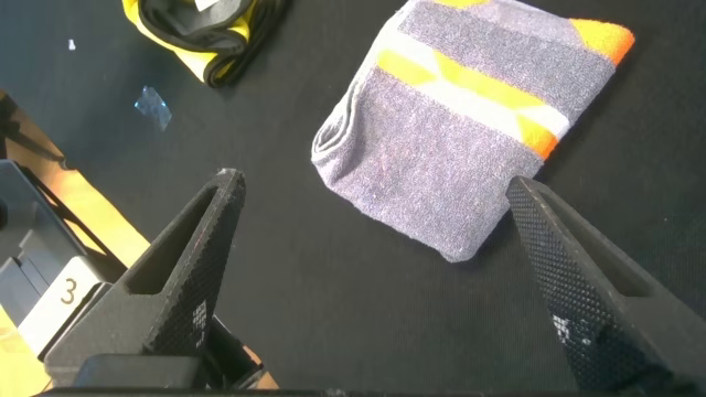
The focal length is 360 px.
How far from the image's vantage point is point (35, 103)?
1.711 ft

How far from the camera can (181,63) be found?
1.417 feet

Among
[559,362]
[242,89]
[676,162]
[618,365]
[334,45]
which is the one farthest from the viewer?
[242,89]

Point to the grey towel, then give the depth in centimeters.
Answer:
[463, 143], 27.2 centimeters

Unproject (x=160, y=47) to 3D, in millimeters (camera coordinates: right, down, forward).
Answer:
(-238, -194, 445)

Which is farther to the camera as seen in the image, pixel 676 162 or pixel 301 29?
pixel 301 29

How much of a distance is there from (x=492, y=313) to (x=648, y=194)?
15.0cm

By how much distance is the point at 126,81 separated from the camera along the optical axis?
465 millimetres

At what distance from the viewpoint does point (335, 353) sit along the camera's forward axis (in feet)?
1.18

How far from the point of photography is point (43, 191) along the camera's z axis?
52.1 centimetres

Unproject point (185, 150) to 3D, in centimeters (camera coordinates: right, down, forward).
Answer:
(-19.8, -6.2, 42.9)

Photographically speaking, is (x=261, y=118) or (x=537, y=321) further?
(x=261, y=118)

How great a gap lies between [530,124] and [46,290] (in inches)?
24.25

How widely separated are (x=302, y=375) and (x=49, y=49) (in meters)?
0.58

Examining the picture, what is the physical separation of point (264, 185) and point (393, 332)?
0.661 feet

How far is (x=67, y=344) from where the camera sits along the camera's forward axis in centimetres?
6.7

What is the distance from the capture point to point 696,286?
0.26 m

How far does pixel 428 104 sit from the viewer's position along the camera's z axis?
0.29 metres
